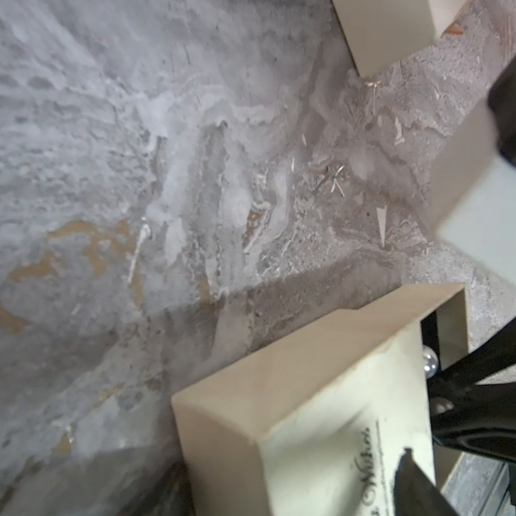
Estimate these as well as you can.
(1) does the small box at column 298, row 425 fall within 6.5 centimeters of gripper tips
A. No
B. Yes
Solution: B
